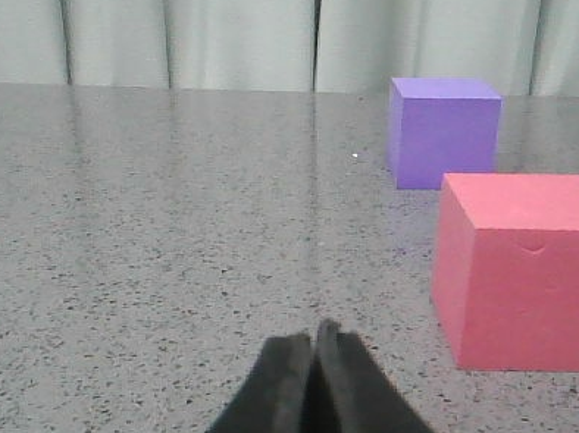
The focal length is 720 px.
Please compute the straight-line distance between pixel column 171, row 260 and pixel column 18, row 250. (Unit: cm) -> About 8.0 cm, straight-line.
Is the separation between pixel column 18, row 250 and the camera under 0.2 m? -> No
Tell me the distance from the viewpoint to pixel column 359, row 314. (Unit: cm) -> Maybe 31.6 cm.
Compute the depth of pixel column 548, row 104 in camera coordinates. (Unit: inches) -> Somewhere near 26.7 in.
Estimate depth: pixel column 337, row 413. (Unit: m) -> It's about 0.093 m away.
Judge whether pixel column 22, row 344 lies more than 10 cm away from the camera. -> Yes
